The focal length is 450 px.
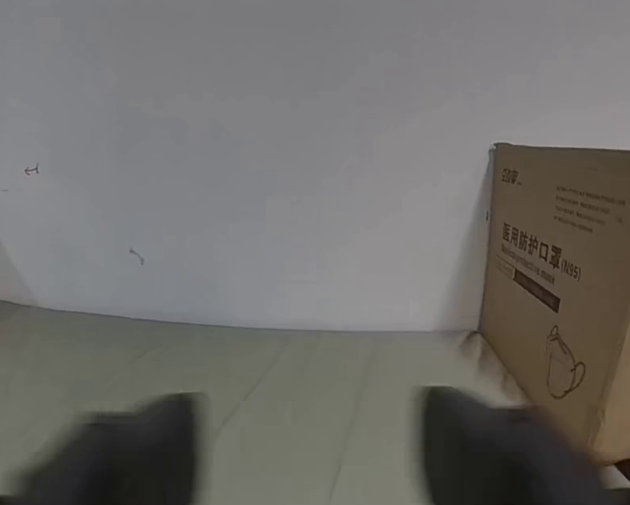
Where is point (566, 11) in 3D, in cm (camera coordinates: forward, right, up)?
(98.7, 68.7, 63.2)

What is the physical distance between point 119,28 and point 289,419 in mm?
1027

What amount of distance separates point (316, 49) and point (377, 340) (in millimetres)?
736

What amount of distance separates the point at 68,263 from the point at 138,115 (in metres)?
0.470

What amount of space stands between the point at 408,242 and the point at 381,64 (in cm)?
45.5

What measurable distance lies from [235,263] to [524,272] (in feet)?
2.300

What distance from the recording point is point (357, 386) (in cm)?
89.3

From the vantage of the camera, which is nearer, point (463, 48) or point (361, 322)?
point (463, 48)

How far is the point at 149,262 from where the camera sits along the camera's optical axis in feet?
3.842

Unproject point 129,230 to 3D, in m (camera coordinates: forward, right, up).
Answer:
(1.153, -0.497, 0.050)

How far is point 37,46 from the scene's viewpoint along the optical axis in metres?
1.035

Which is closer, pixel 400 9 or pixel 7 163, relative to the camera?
pixel 400 9

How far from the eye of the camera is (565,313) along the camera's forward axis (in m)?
0.725

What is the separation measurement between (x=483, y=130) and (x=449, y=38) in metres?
0.248

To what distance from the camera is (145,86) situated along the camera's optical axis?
1.064 metres

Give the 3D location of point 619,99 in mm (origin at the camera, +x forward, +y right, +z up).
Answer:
(1040, 859, 405)

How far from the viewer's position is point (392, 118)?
3.527ft

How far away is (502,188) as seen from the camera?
3.389 ft

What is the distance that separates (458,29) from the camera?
101.4cm

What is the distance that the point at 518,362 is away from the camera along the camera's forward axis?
3.002 feet

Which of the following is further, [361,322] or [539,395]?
[361,322]

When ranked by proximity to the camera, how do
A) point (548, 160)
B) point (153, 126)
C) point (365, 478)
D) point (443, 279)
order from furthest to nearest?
point (443, 279) → point (153, 126) → point (548, 160) → point (365, 478)

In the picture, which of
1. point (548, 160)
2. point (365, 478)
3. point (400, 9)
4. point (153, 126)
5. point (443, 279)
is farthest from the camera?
point (443, 279)
